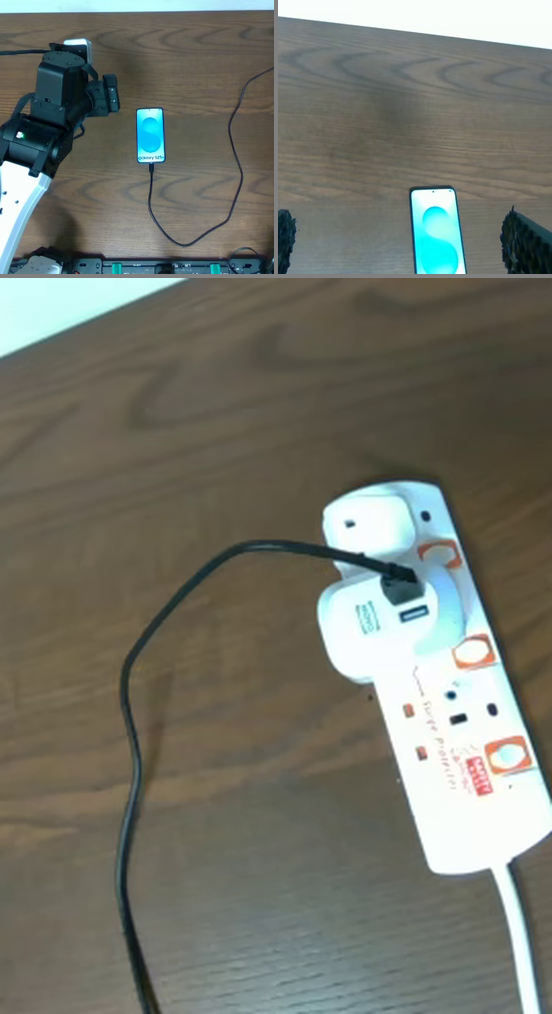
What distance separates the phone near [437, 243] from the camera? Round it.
In this image, the depth of the phone near [437, 243] is roughly 0.37 m.

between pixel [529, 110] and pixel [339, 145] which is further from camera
When pixel [529, 110] and pixel [339, 145] are compared by camera distance, the farther is pixel [529, 110].

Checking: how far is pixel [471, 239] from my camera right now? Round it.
Measured from the camera, pixel [471, 239] is 0.39 m away.

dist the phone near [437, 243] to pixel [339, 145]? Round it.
The 3D distance between the phone near [437, 243] and pixel [339, 145] comes to 0.21 m.

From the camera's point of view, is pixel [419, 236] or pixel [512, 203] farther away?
Of pixel [512, 203] and pixel [419, 236], the one with the larger depth is pixel [512, 203].

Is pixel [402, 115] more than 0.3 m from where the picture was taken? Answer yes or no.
Yes.

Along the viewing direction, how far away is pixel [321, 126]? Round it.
From the viewpoint of this photo, pixel [321, 126] is 0.40 m away.

